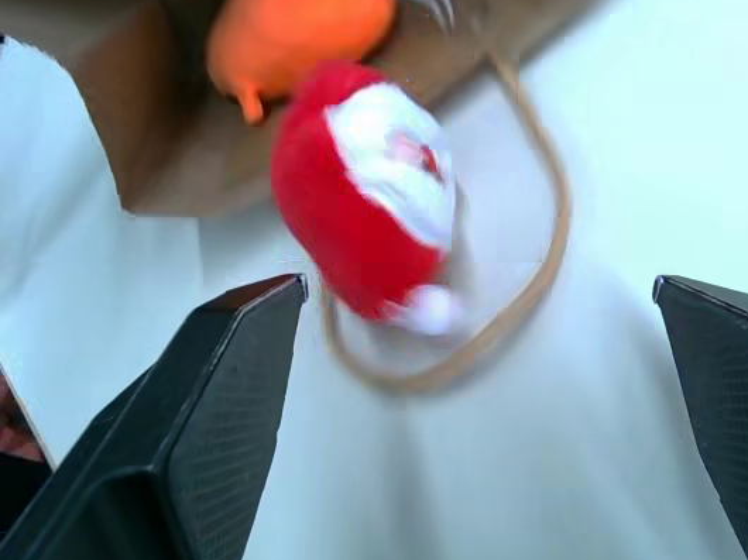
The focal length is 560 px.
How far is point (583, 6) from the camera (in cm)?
19.8
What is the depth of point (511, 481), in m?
0.132
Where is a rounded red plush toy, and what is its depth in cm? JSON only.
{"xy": [362, 161], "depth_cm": 13.6}
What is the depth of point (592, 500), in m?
0.122
